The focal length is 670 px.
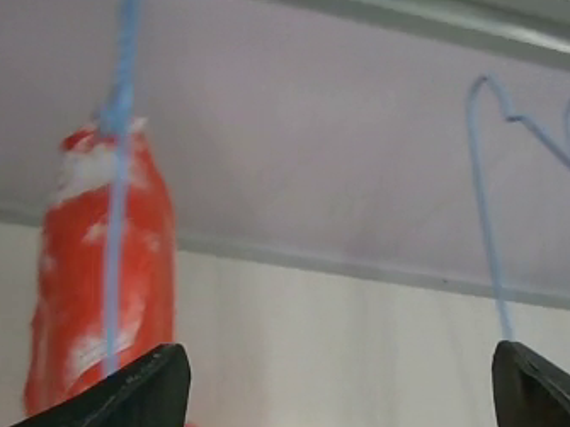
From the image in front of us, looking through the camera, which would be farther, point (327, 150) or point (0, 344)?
point (327, 150)

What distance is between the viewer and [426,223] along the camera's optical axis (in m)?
0.769

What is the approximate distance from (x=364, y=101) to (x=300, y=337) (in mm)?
257

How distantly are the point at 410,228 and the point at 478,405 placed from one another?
215 mm

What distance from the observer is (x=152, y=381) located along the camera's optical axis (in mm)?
121

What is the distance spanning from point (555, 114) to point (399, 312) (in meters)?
0.277

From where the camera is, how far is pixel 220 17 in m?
0.588

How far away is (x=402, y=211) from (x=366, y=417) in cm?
23.6

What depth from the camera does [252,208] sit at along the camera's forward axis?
75.0cm

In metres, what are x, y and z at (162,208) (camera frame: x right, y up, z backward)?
(-0.081, 0.003, -0.454)

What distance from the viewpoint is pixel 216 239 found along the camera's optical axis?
2.557ft

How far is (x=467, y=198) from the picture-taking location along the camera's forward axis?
2.426ft

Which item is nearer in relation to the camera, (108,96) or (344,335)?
(108,96)

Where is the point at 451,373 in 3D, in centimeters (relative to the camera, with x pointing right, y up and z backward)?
(18.7, -17.9, -72.1)

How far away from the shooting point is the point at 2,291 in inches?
26.44

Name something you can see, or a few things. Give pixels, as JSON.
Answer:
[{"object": "blue wire hanger", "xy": [128, 70]}]

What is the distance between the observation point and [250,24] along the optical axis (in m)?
0.593

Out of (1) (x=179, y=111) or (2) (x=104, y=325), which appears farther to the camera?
(1) (x=179, y=111)
